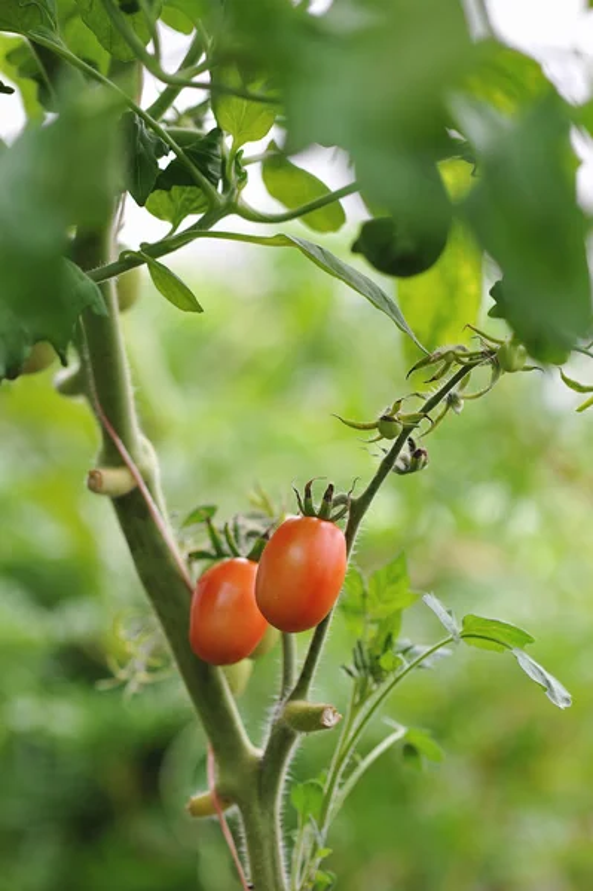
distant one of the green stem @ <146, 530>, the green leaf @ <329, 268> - the green stem
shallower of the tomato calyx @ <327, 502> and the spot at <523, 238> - the spot at <523, 238>
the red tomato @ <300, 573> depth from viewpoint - 52.0 cm
